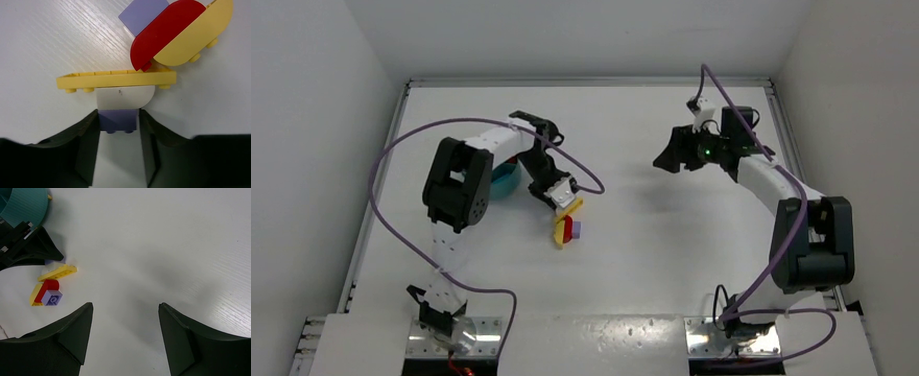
Operator: How far is the teal bowl at <23, 203> from my fingertips? Roughly is fine.
Robot: 36 centimeters
